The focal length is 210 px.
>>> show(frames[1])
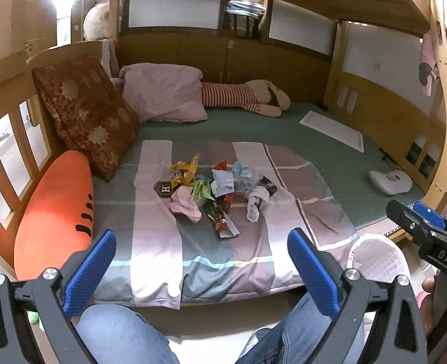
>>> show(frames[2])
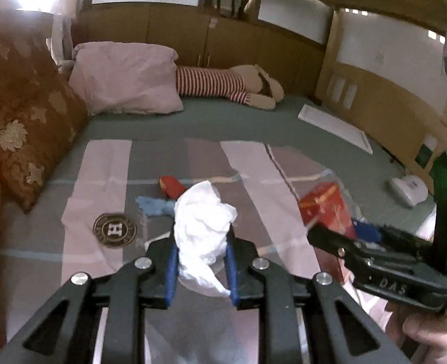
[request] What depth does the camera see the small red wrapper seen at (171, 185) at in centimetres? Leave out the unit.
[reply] 39.9
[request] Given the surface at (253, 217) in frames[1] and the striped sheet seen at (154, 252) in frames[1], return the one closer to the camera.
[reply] striped sheet seen at (154, 252) in frames[1]
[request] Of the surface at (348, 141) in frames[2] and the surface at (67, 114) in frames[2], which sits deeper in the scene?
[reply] surface at (348, 141) in frames[2]
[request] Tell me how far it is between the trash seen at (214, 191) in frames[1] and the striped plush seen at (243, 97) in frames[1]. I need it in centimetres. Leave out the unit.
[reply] 93.3
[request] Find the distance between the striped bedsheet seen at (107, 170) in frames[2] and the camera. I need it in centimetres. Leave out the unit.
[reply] 44.3
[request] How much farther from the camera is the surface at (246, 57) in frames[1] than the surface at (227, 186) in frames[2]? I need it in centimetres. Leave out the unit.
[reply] 96.1
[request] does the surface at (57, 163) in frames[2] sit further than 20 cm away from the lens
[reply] yes
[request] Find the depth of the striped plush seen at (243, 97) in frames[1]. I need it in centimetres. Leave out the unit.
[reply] 131.6
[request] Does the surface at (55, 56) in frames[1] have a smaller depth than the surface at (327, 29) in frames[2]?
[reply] yes
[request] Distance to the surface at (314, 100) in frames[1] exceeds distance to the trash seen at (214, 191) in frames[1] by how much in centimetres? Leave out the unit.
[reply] 121.2
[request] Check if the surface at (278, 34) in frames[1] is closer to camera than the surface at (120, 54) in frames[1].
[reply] no
